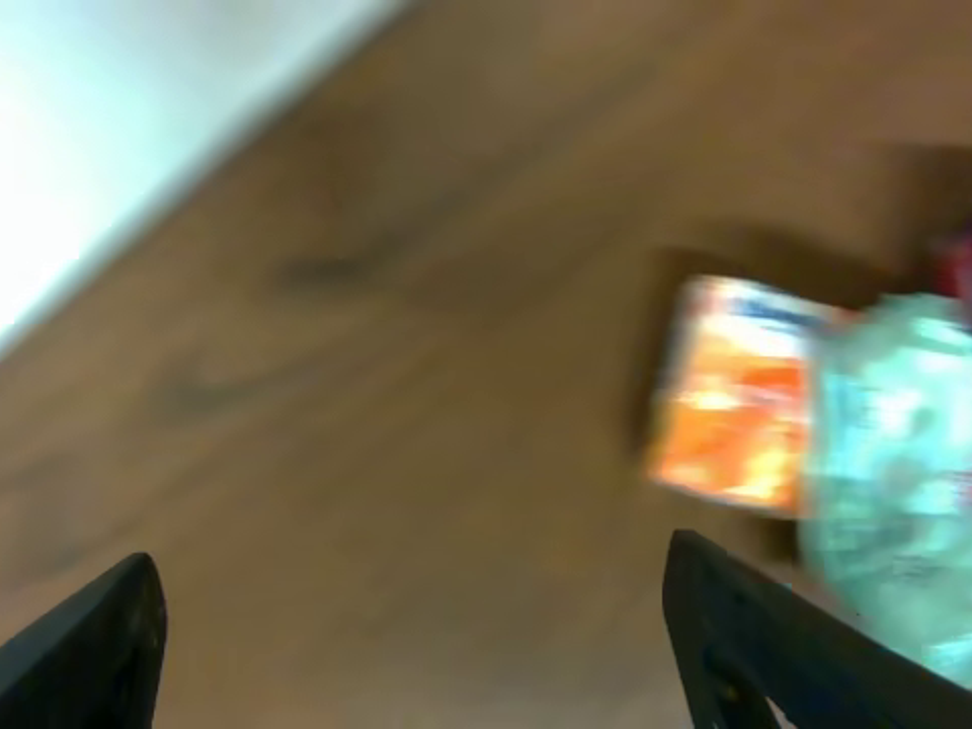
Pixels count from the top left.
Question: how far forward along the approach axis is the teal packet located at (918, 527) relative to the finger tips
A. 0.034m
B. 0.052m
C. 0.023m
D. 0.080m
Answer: D

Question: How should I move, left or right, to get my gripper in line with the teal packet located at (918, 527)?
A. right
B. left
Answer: A

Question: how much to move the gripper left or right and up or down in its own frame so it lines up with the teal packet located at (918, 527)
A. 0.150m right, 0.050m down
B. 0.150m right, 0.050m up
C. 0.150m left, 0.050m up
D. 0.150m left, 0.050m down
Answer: A

